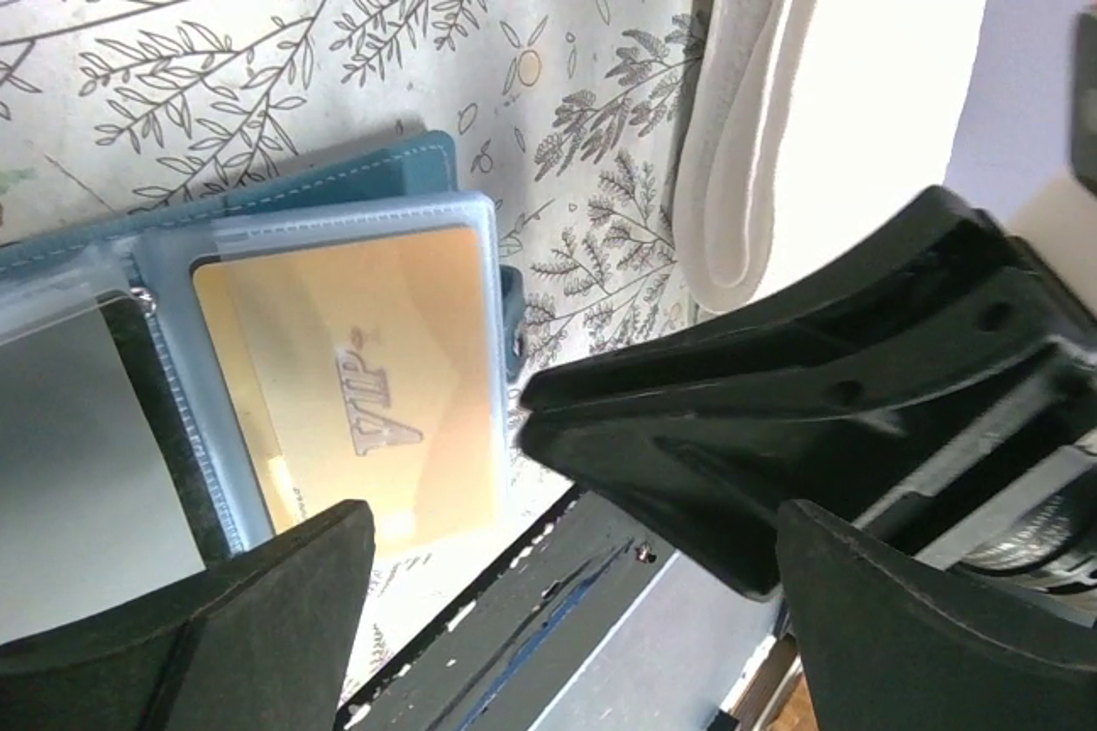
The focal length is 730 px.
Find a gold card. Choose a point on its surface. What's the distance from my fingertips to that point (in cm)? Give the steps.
Where the fingertips would meet: at (576, 505), depth ≈ 14.9 cm
Gold card: at (352, 334), depth ≈ 15.2 cm
Ahead = object depth − fingertip depth = 15.2 − 14.9 = 0.3 cm
Right of the fingertips ≈ -4.7 cm
Down from the fingertips ≈ -3.5 cm
Total distance = √(ahead² + right² + down²) = √(0.3² + (-4.7)² + (-3.5)²) = 5.9 cm
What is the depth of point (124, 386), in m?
0.132
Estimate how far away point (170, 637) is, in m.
0.077
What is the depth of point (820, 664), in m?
0.122
